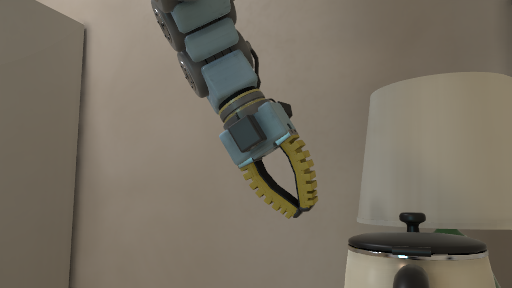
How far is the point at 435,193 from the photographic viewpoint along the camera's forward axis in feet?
1.584

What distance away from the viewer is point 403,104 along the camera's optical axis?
0.538 m

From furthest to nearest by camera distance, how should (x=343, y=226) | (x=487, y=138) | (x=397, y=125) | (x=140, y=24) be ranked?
(x=140, y=24) > (x=343, y=226) > (x=397, y=125) > (x=487, y=138)

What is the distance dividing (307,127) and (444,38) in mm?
434

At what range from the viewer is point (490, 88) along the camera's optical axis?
1.660ft

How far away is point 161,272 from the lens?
1.286 metres

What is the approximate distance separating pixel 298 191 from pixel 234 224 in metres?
0.767

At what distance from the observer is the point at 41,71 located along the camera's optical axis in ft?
4.505

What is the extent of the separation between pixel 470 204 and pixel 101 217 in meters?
1.274

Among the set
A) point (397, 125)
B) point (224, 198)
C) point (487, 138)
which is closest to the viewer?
point (487, 138)

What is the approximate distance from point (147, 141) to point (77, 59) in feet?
1.556

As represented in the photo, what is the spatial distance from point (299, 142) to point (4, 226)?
116.1 centimetres

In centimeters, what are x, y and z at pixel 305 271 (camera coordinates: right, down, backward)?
(14.0, 36.1, -109.7)

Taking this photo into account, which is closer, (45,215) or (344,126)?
(344,126)

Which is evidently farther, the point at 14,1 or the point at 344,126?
the point at 14,1

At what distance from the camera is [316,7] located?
1185 millimetres

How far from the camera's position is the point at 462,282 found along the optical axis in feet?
0.974

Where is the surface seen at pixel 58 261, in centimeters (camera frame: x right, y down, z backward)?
(-71.0, 42.2, -139.3)

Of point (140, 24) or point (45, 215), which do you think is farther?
point (140, 24)

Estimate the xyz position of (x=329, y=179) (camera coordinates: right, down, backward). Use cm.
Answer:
(20.9, 10.1, -110.3)

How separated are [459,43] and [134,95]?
1.067 m

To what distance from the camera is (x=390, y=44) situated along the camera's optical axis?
1.082 m

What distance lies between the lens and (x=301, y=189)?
18.36 inches
